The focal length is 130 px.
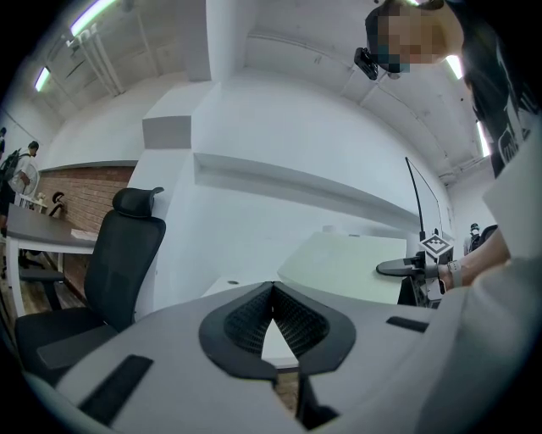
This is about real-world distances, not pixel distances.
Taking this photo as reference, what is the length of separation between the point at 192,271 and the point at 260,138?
994mm

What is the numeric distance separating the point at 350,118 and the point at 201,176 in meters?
1.664

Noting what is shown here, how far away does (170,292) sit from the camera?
0.608 meters

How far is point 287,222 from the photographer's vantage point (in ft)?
2.866

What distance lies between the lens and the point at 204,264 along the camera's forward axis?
28.60 inches

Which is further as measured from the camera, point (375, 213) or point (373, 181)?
point (375, 213)

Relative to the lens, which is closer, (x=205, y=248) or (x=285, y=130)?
(x=205, y=248)

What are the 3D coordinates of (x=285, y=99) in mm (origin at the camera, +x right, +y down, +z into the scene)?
(143, -1136, 980)

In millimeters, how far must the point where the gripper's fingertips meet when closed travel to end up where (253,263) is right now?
723

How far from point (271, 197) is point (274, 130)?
20.31 inches

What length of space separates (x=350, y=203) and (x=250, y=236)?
87.7cm

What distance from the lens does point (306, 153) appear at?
2.767 feet

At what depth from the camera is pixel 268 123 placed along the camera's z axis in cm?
85.3

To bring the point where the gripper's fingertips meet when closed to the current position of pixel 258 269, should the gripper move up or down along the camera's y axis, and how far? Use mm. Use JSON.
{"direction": "down", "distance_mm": 288}

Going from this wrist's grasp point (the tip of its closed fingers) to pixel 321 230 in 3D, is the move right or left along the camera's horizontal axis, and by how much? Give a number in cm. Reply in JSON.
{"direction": "right", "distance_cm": 36.4}

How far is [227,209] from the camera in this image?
824mm

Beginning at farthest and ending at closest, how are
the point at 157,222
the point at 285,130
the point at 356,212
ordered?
the point at 356,212 → the point at 285,130 → the point at 157,222

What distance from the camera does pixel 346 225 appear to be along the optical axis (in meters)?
0.952

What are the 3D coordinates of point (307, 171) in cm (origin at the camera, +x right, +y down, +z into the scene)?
(24.5, -29.9, 80.7)

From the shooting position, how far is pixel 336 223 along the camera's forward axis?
3.083 ft

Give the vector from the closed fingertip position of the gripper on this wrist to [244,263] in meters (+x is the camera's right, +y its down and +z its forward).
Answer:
(-0.176, 0.242, 0.660)

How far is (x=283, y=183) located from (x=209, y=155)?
1.789ft

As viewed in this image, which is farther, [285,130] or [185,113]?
[285,130]

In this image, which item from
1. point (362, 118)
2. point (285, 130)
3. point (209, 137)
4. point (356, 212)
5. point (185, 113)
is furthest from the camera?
point (362, 118)

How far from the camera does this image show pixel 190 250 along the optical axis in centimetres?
72.7

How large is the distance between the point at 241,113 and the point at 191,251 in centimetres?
108.8

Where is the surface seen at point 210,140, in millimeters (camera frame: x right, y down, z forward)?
(-408, -515, 741)
